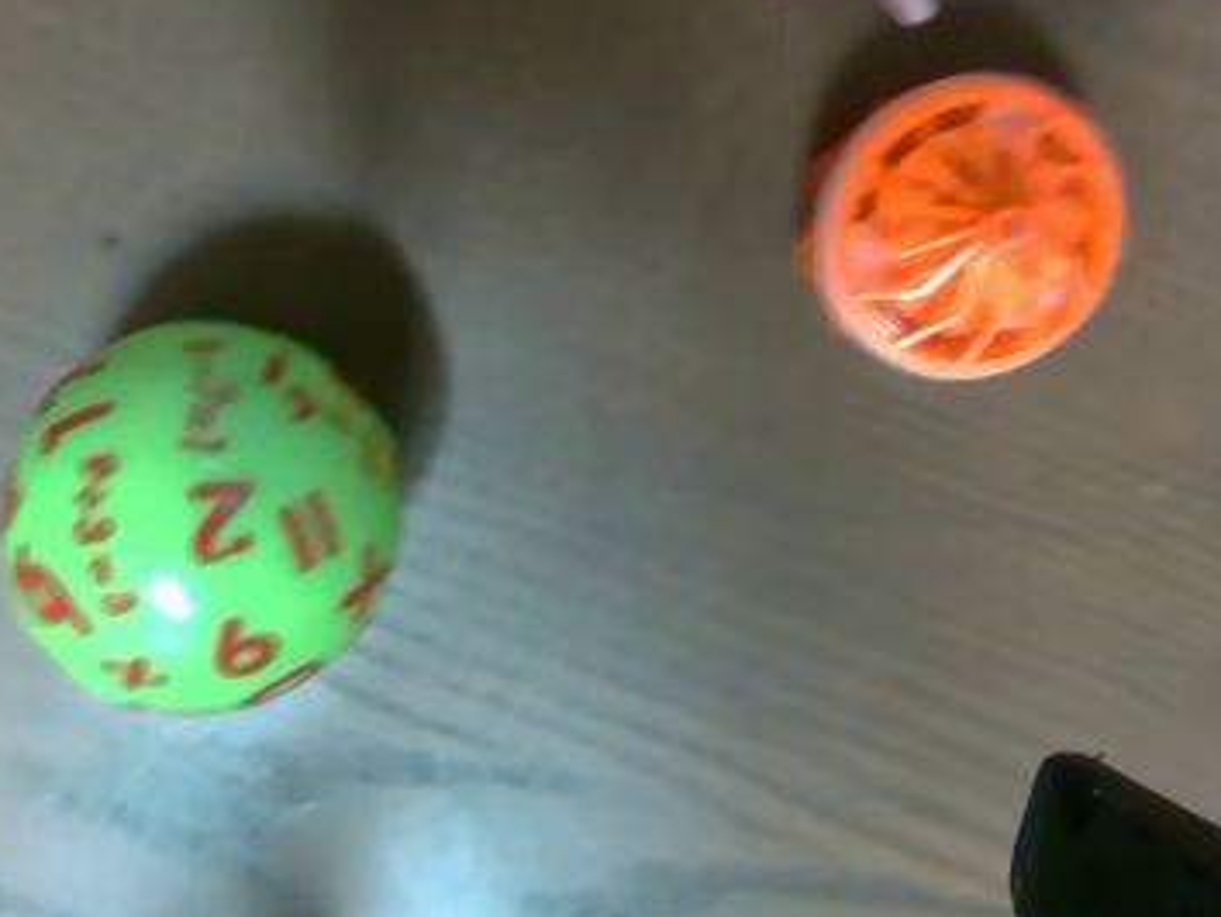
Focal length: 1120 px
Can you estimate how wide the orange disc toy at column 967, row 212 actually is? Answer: 5.3 cm
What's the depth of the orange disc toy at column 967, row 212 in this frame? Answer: 18.8 cm
